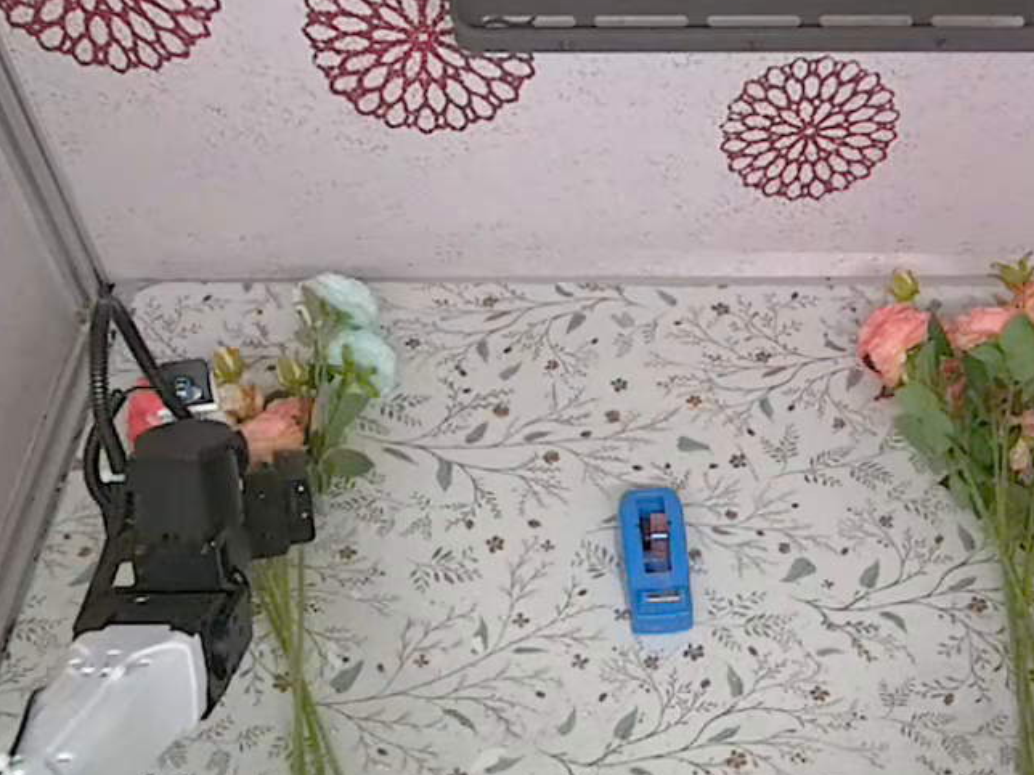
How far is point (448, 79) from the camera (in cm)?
110.3
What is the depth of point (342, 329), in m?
1.107
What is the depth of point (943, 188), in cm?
120.0
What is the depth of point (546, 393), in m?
1.152
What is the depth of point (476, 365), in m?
1.178
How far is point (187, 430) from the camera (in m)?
0.717
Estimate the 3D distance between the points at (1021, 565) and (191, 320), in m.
0.825
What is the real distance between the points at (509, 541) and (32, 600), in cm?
40.2
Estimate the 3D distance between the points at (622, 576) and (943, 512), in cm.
29.6
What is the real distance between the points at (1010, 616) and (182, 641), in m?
0.658
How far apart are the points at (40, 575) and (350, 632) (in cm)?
28.2
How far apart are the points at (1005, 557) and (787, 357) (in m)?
0.296
